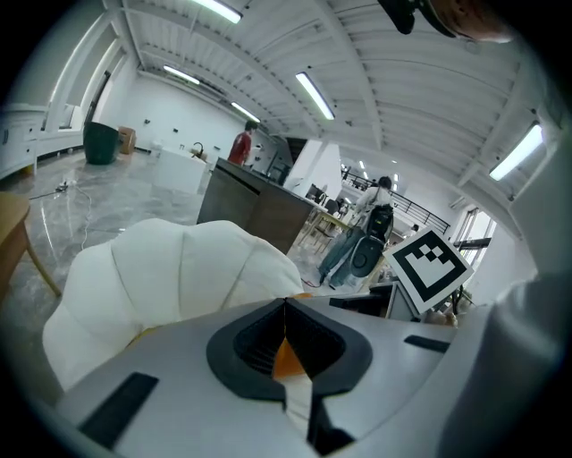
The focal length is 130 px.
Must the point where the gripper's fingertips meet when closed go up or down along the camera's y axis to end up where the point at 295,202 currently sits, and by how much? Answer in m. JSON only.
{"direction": "up", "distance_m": 0.216}

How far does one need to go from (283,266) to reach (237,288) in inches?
6.85

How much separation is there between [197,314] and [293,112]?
4.68m

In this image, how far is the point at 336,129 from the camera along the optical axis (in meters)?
3.02

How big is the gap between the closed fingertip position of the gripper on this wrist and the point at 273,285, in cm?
34.3

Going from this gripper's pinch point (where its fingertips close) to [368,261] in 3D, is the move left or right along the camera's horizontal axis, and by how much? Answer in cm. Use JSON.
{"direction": "right", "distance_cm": 101.5}

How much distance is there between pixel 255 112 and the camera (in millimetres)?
3770

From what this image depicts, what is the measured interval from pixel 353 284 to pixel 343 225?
0.94 m

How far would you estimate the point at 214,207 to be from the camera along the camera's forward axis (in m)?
0.93

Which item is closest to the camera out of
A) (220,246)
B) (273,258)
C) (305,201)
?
(220,246)

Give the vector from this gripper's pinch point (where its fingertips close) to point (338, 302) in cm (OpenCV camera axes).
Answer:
(4.8, 2.2, 1.6)

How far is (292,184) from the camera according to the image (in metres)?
4.46

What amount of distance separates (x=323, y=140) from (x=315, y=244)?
9.873 ft

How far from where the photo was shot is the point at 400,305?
0.08m

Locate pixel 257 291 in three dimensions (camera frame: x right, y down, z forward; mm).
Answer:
(-85, 196, 411)

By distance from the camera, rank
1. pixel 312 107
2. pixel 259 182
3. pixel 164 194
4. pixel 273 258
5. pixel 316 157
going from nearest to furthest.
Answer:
pixel 273 258 → pixel 259 182 → pixel 164 194 → pixel 312 107 → pixel 316 157

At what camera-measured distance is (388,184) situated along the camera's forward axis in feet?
4.45

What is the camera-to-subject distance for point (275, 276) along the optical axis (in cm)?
43.8

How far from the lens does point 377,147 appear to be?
2433 millimetres

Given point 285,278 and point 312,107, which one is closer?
point 285,278

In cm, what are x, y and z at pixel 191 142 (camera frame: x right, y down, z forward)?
(-329.1, -312.5, 375.7)

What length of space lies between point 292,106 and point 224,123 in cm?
286.0

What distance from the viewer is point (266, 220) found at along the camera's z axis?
71.1 centimetres

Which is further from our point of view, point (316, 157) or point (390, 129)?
point (316, 157)

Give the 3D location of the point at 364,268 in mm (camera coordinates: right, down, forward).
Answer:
(977, 471, 1485)

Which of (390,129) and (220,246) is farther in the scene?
(390,129)

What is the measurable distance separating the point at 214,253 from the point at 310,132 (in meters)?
4.66
